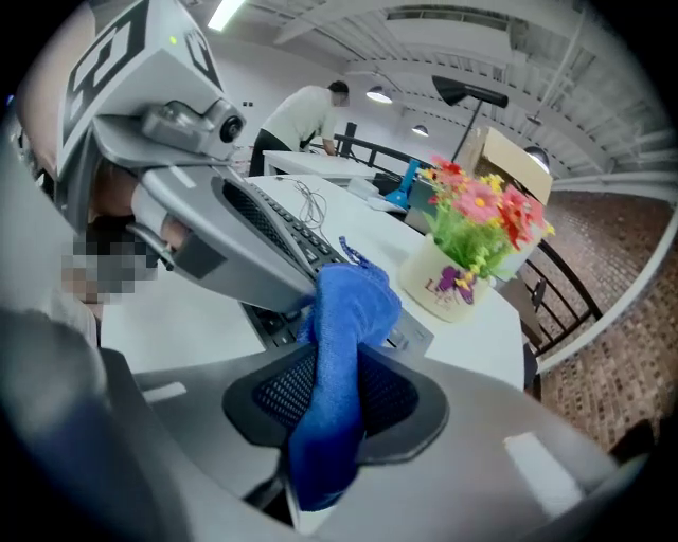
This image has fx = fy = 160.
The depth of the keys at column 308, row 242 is 8.2 inches.
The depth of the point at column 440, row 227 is 7.8 inches.
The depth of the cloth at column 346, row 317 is 4.2 inches.
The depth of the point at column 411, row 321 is 6.0 inches.
